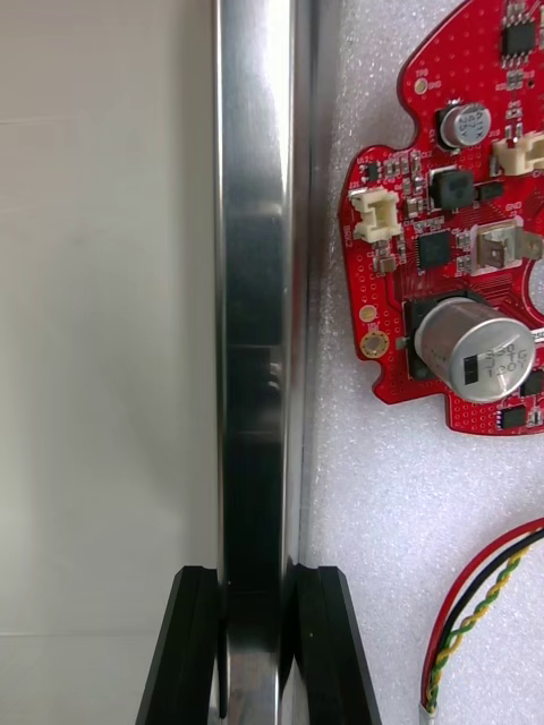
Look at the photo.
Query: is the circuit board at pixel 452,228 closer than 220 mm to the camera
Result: yes
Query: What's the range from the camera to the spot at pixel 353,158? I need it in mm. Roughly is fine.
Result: 94
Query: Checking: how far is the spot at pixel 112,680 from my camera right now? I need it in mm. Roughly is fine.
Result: 130
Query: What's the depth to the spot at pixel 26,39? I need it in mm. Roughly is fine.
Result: 87
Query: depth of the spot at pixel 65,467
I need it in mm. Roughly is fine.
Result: 112
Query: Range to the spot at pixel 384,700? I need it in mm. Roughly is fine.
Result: 129
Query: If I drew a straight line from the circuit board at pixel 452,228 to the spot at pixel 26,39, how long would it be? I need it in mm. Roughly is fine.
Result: 94
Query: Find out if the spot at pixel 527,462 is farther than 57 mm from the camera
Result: yes
